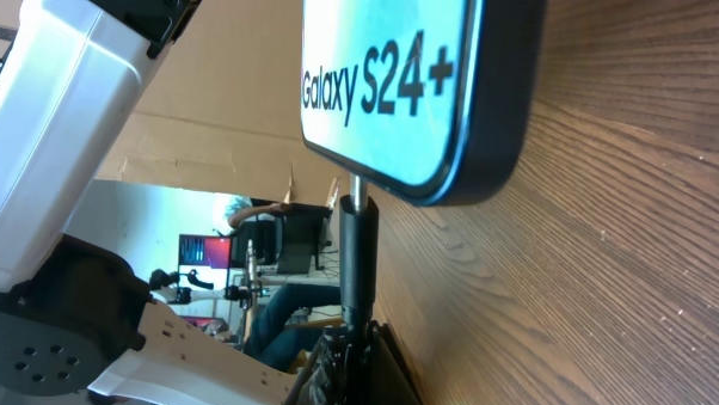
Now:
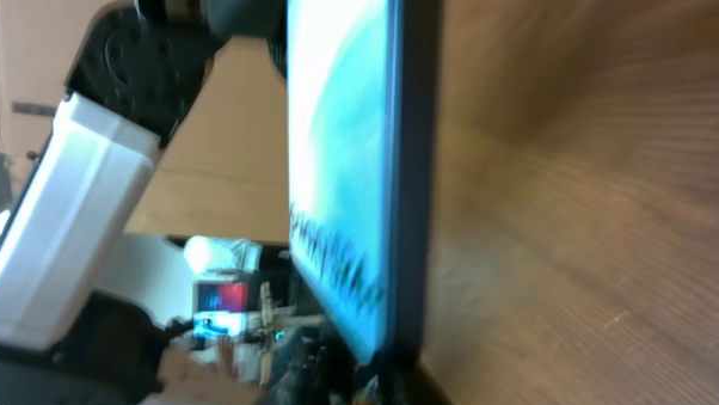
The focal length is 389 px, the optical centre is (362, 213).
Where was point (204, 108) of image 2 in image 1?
[194, 46]
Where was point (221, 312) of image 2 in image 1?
[205, 267]
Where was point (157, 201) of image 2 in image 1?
[139, 148]
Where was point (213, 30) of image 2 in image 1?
moved
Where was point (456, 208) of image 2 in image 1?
hidden
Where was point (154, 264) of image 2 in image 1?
[137, 215]
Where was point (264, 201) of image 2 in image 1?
[256, 155]
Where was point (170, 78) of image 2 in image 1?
moved
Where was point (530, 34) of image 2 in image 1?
out of view
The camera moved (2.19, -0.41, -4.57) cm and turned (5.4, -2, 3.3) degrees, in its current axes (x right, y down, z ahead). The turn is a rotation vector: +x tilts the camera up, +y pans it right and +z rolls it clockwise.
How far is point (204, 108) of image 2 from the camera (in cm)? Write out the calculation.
Match in image 1: (194, 46)
Lens distortion: small
Without the rotation = (194, 46) rotated by (-5.4, 2, -3.3) degrees = (207, 99)
Parallax in y = 99 - 108 = -9 px, too small to triangulate
Depth by eye ≈ 78.6 cm
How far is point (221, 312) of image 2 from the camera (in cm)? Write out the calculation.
Match in image 1: (205, 267)
Lens distortion: small
Without the rotation = (205, 267) rotated by (-5.4, 2, -3.3) degrees = (222, 313)
Parallax in x = 222 - 221 = 1 px, too small to triangulate
Depth by eye ≈ 270.5 cm
